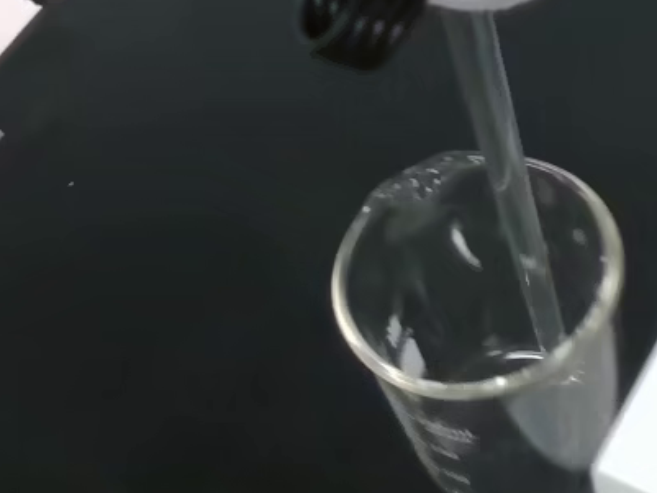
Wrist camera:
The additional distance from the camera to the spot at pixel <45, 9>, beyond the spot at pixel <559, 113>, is 13.3 cm.
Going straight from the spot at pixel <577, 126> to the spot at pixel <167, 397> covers 18.0 cm.
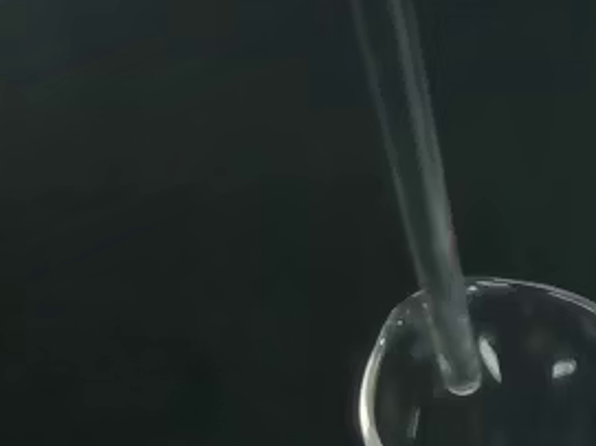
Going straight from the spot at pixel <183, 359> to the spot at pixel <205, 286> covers 3.1 cm.
